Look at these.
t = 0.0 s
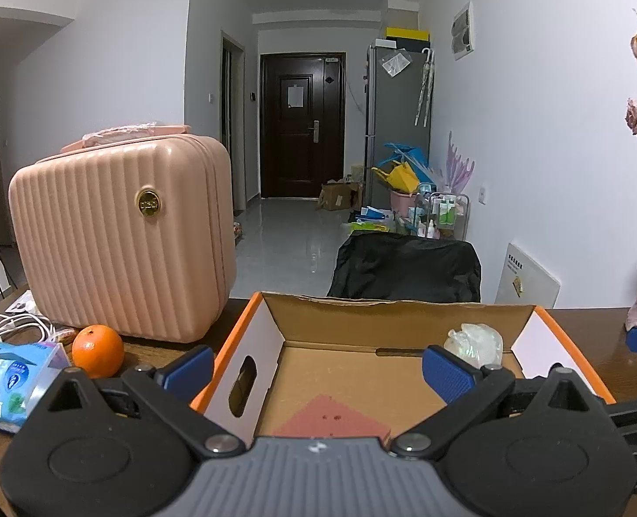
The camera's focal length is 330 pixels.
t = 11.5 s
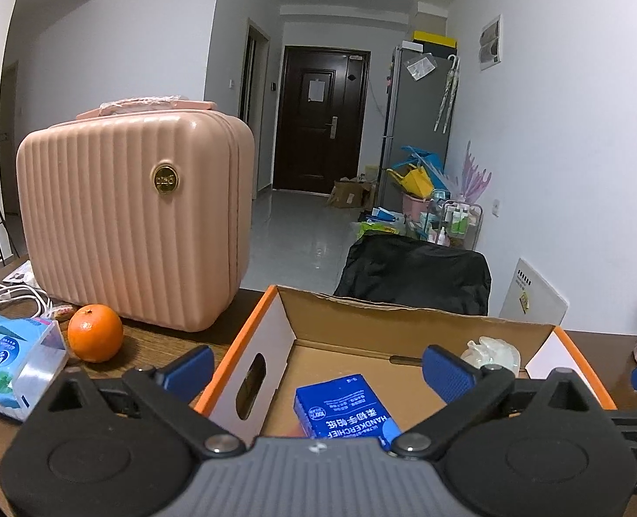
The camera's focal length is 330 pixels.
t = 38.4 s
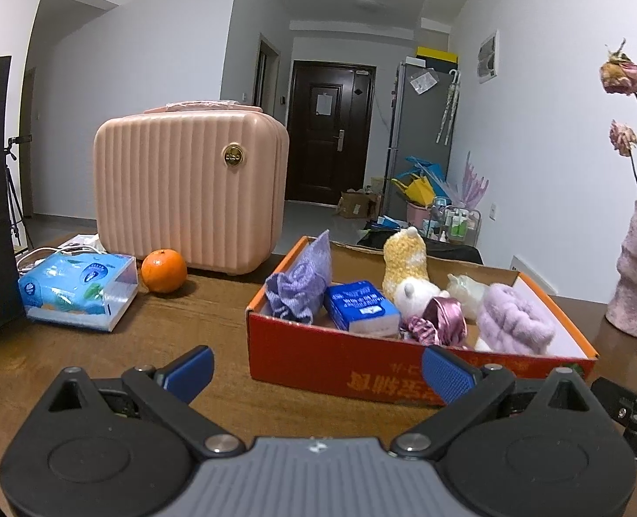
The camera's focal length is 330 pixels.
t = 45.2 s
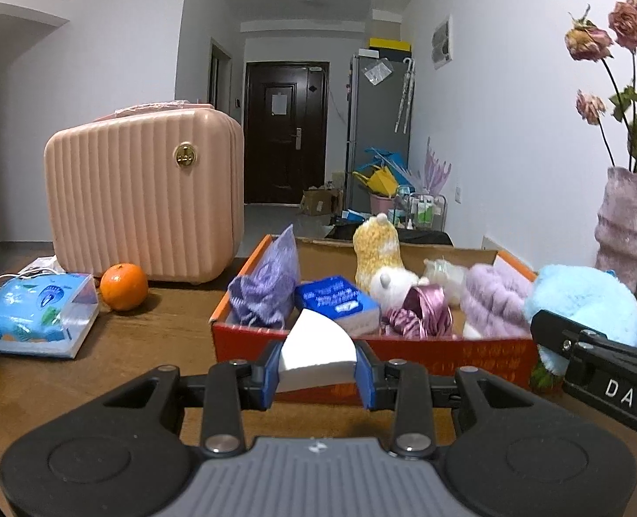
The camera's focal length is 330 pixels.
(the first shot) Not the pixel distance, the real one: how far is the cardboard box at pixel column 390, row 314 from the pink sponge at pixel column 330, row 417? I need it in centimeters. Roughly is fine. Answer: Around 15 centimeters.
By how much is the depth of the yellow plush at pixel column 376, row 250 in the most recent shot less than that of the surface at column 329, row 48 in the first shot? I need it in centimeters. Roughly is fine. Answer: 347 centimeters.
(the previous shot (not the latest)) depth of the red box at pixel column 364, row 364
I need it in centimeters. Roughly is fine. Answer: Around 25 centimeters.
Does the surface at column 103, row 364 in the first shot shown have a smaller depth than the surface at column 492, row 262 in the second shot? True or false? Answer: True.
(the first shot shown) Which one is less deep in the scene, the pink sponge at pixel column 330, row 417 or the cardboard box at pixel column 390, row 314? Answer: The pink sponge.
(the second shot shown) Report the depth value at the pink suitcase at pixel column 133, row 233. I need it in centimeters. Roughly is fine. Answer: Around 29 centimeters.
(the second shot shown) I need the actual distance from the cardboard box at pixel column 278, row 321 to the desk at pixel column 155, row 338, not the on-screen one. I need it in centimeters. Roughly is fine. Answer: Around 15 centimeters.
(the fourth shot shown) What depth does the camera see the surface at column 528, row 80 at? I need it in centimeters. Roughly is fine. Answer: Around 96 centimeters.
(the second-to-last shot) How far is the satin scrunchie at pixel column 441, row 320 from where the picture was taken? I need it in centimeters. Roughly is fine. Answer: Around 29 centimeters.
